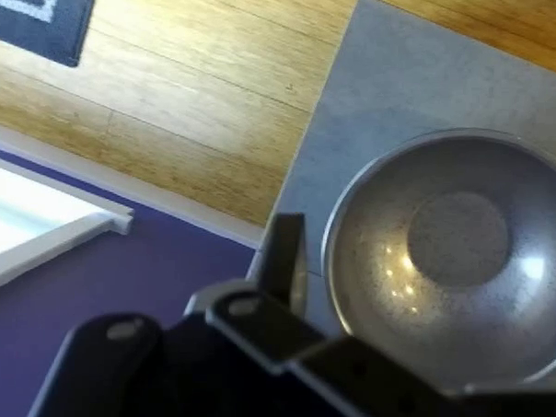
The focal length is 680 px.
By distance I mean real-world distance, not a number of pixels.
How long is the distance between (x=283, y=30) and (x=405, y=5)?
246 millimetres

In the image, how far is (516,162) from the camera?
45.5 centimetres

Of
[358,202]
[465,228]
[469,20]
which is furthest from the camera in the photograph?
[469,20]

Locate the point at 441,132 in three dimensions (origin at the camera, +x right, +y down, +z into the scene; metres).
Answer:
(0.109, -0.051, 0.440)

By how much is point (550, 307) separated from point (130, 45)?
113.3cm

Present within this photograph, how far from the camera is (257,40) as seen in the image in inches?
53.28

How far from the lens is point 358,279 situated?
0.517 metres

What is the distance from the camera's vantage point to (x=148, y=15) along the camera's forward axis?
1394mm

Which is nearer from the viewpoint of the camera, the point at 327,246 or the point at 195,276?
the point at 327,246

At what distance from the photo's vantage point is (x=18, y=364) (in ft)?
2.765

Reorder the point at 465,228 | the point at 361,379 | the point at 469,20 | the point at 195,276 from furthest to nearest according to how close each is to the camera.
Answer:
the point at 469,20, the point at 195,276, the point at 465,228, the point at 361,379

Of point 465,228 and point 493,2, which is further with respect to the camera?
point 493,2

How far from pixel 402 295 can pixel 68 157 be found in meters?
1.104

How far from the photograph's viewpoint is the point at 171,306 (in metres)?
1.060

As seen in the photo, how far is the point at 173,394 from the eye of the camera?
116 millimetres

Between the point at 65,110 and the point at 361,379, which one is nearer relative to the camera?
the point at 361,379

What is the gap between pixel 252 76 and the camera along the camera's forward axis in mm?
1372

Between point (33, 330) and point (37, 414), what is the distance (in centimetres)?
86.7

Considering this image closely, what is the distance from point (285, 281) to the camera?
12.9cm

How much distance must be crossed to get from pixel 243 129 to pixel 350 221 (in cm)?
93.8

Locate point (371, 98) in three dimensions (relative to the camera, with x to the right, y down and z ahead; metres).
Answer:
(0.073, -0.086, 0.519)

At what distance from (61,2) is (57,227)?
1.655 feet

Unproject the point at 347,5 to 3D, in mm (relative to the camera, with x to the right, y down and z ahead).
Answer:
(136, -398, 1297)
